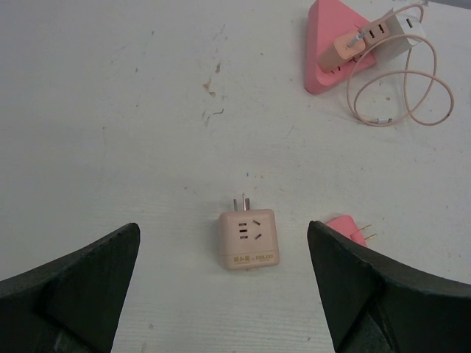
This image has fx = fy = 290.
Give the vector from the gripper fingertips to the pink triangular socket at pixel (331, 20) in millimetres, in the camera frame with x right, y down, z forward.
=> 133, -242, 241
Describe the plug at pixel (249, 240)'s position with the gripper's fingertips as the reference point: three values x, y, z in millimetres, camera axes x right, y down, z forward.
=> 17, 36, 134
